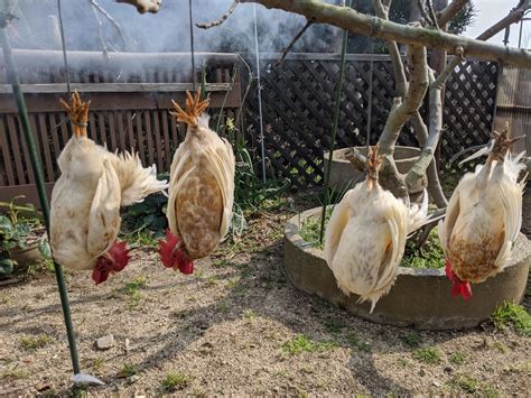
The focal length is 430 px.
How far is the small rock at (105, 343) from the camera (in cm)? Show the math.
Endpoints: (94, 345), (114, 340)
True size ≈ 11.3 cm
Size in the image = √((114 - 94)² + (345 - 340)²) = 21 px
Distance = focal length · true size / size in the image = 430 · 11.3 / 21 = 231.4 cm
